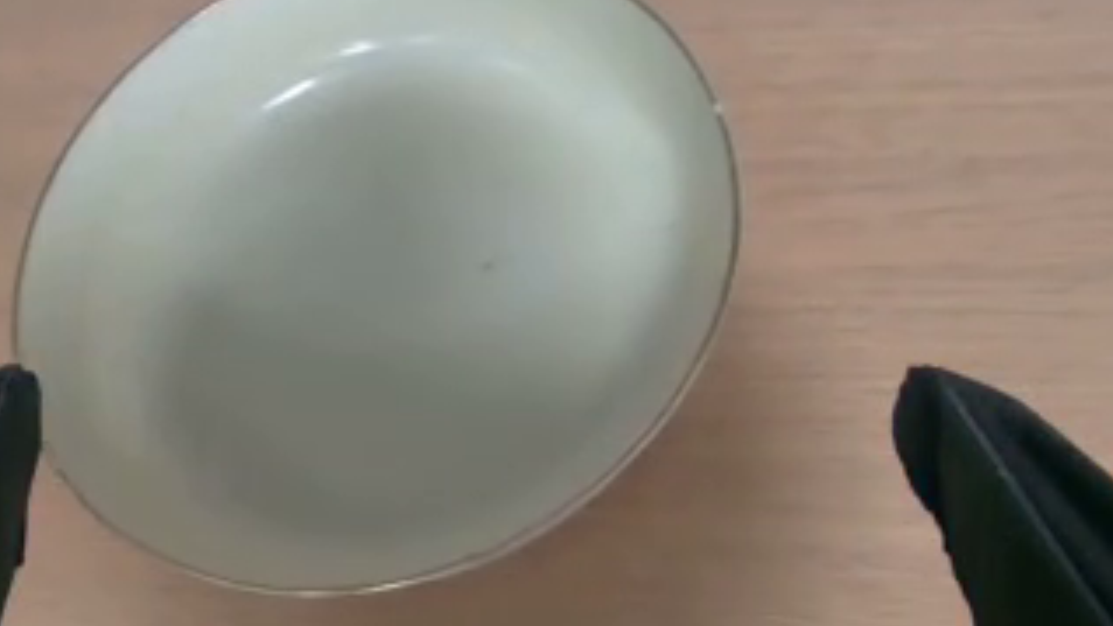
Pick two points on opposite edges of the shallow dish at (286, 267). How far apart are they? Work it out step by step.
Actual size ≈ 15.4 cm
Opposite edges: (22, 267), (733, 267)
Apparent size = 733 − 22 = 711 px
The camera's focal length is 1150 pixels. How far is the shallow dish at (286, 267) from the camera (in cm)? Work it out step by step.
Depth = focal length × actual size / apparent size = 1150 × 15.4 / 711 = 24.9 cm
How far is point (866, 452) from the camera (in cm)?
21.5
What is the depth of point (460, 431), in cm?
24.1
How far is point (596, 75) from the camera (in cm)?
25.1
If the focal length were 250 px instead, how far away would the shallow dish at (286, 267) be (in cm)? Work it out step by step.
Depth = focal length × actual size / apparent size = 250 × 15.4 / 711 = 5.4 cm
